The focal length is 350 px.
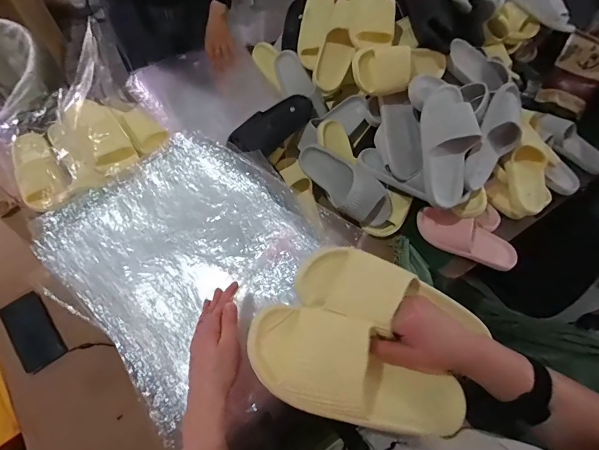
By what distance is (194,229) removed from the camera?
1.972ft

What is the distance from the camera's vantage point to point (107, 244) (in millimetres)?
570

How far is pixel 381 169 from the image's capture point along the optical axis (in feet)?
2.859

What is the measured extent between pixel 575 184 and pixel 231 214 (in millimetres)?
1086

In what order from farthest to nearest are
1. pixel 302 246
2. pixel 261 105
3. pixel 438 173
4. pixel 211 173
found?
pixel 261 105 > pixel 438 173 > pixel 211 173 > pixel 302 246

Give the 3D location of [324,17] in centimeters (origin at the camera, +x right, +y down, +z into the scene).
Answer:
(6.8, -56.4, 94.8)

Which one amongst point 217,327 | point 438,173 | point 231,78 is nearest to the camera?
point 217,327

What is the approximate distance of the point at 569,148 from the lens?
3.703ft

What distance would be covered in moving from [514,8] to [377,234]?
0.848m

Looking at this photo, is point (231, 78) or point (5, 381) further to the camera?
point (231, 78)

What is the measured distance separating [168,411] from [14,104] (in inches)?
40.90

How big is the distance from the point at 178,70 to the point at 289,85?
383 mm

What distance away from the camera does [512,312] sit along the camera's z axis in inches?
43.11

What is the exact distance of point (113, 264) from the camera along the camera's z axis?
0.557 meters

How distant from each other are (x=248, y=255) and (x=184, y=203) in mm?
154

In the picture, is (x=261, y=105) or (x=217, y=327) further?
(x=261, y=105)

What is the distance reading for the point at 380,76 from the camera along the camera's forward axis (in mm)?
817

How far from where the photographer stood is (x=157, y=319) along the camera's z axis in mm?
526

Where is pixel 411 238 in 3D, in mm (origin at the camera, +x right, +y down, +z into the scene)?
(294, 37, 918)

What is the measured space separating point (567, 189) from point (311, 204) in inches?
31.26

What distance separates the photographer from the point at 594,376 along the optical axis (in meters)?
0.916

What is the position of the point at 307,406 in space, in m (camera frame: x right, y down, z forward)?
(0.009, 0.205, 0.394)
